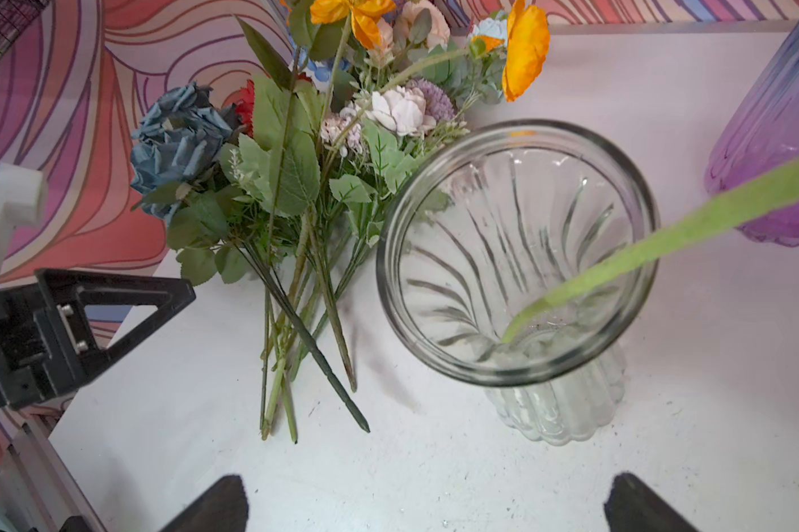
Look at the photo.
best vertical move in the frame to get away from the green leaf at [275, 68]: down
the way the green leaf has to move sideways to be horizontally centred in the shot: right.
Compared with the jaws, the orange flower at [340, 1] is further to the left in the image.
